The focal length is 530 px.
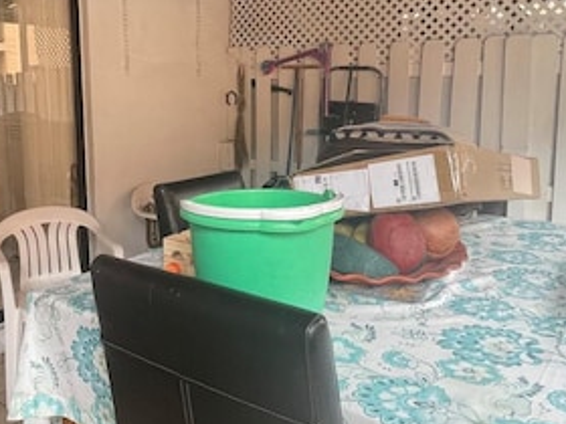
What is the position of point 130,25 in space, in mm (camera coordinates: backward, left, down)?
(-3189, 983, -1197)

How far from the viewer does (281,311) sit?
71 centimetres

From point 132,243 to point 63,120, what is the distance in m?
0.93

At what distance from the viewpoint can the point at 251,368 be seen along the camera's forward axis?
754 mm

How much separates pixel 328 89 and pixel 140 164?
1405mm

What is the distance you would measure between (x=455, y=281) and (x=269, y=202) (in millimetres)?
543

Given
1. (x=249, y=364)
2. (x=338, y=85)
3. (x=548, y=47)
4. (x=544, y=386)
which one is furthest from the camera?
(x=338, y=85)

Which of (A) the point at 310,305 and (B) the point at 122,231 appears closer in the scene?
(A) the point at 310,305

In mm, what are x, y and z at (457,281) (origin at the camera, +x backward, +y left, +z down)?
(-1387, -420, 163)

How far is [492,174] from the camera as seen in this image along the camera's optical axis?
4.87 ft

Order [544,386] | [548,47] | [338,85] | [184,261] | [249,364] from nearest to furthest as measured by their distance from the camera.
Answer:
[249,364] < [544,386] < [184,261] < [548,47] < [338,85]

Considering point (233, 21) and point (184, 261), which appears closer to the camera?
point (184, 261)

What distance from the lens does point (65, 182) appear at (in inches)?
123

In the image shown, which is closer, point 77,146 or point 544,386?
point 544,386

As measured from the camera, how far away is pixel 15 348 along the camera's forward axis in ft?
6.61

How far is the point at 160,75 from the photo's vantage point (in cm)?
348

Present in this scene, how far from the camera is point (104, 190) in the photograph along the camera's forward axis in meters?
3.21

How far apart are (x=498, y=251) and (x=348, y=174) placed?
609 millimetres

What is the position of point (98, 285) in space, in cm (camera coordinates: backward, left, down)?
(-90, 32, 12)

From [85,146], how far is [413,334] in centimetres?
255

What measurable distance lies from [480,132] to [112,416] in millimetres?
2848

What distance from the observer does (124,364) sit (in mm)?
928

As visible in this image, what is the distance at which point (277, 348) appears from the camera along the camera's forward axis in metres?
0.71
